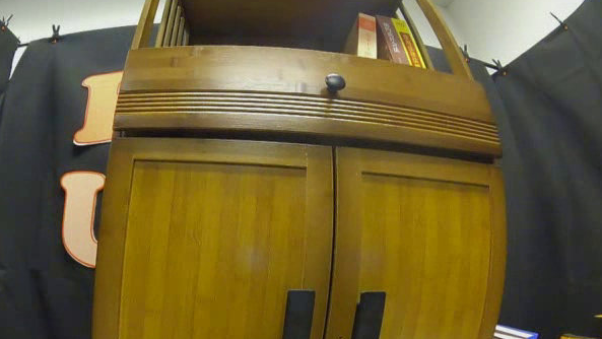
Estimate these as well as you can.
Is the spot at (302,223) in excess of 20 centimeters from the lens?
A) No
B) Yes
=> B
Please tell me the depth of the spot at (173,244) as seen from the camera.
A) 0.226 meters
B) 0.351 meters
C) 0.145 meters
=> B
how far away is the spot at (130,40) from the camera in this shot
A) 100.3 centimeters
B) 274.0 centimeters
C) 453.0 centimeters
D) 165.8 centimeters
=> A
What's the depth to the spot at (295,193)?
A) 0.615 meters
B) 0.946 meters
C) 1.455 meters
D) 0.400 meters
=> D
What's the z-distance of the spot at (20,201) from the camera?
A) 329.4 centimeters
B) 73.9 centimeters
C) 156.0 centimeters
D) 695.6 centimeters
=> B
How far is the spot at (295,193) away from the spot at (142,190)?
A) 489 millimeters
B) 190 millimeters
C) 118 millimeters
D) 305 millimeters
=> B
